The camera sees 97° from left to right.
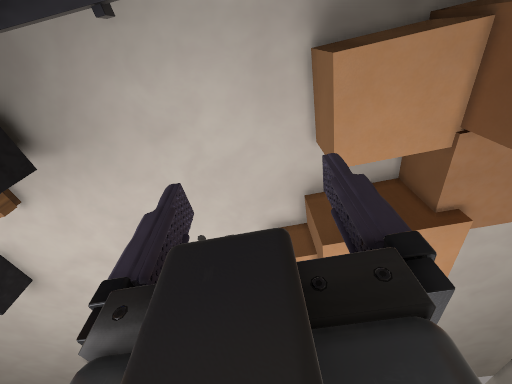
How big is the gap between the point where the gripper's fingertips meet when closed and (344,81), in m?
0.708

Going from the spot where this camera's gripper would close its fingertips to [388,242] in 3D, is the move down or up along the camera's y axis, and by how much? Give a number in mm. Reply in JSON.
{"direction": "down", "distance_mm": 22}

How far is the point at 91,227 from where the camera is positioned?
4.543 ft

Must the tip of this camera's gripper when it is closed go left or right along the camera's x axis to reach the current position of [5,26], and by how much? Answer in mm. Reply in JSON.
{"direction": "left", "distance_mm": 682}

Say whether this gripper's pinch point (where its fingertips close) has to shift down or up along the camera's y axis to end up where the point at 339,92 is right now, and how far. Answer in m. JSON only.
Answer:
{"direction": "up", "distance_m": 0.315}

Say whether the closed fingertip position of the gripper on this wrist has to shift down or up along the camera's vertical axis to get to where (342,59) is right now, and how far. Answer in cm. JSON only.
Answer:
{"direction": "up", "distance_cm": 39.0}

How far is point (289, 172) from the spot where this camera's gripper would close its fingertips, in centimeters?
107.7

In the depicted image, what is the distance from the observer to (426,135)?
82.5cm

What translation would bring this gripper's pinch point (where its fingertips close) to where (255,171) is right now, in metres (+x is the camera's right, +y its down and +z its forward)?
(-0.001, -0.104, 1.046)

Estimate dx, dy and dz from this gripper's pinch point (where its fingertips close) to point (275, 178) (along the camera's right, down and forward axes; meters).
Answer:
(0.107, -0.069, 1.076)

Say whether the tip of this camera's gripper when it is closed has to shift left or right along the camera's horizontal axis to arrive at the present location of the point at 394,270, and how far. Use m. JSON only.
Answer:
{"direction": "right", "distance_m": 0.040}

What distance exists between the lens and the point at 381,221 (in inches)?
3.57

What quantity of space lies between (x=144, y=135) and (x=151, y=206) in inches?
16.90

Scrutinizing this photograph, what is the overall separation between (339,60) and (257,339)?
2.641 ft

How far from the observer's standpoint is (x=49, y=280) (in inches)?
65.28

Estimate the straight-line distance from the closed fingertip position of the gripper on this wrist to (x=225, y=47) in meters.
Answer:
0.925

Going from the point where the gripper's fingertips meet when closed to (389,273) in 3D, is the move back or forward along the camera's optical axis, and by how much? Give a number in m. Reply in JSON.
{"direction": "back", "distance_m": 0.095}

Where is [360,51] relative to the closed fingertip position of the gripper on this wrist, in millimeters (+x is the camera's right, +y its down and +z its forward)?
(308, -408, 510)

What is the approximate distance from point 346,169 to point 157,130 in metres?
1.099

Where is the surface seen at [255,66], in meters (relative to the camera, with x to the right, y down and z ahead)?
(-0.002, -0.510, 0.927)
